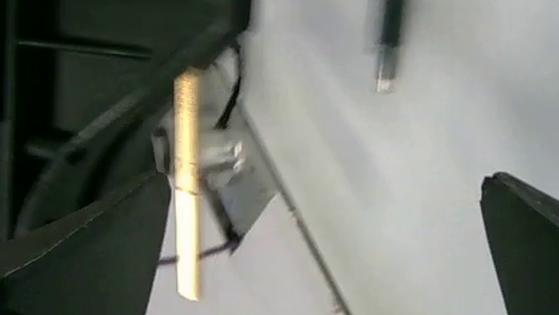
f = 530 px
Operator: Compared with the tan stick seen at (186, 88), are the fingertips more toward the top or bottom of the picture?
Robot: The fingertips are closer to the bottom edge than the tan stick seen at (186, 88).
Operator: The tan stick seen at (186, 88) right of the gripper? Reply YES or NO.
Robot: NO
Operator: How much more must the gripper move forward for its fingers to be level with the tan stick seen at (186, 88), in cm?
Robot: About 5.4 cm, forward only.
